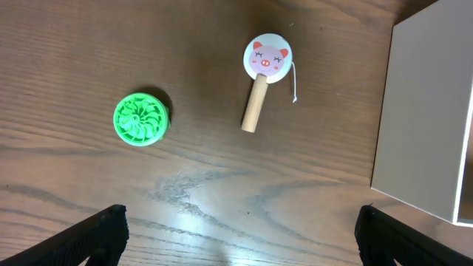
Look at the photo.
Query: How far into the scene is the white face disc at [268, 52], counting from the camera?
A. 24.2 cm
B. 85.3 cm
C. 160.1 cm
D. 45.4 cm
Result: A.
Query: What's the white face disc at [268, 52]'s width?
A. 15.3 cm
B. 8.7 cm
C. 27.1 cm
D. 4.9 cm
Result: D.
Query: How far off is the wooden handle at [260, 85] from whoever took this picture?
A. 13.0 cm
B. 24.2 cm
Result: B.
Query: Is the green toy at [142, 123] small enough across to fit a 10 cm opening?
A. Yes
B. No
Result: A.
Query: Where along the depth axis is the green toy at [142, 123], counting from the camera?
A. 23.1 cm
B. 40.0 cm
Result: A.
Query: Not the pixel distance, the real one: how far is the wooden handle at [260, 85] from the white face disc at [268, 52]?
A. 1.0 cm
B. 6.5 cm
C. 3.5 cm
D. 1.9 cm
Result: C.
